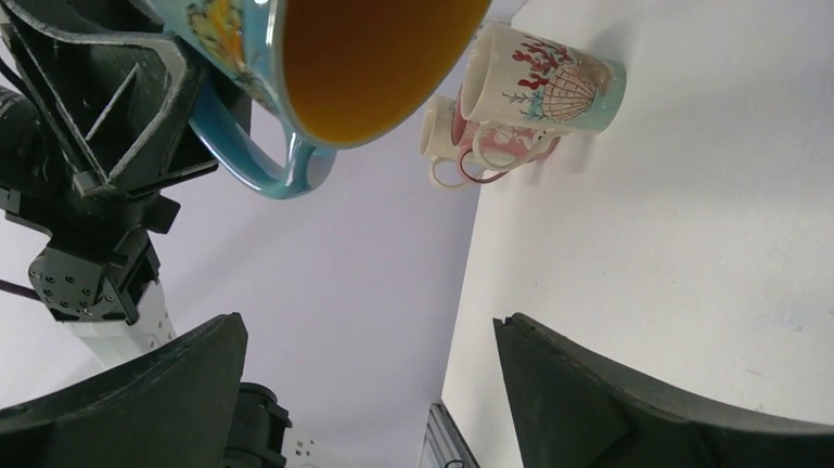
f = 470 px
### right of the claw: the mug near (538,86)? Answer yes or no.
yes

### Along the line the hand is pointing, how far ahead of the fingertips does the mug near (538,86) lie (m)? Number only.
0.320

